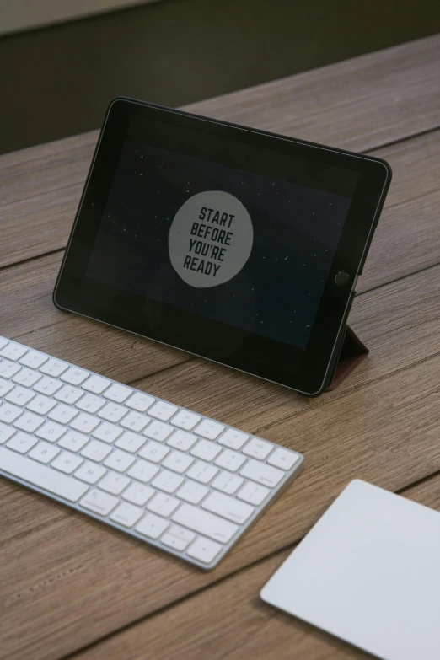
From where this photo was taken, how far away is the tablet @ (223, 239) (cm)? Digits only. 93.3
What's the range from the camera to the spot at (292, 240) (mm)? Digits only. 906
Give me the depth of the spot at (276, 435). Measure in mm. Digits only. 868
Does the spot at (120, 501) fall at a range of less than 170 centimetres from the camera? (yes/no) yes
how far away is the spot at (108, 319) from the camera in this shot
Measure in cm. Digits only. 97.9
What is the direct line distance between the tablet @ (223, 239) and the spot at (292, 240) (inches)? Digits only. 2.4
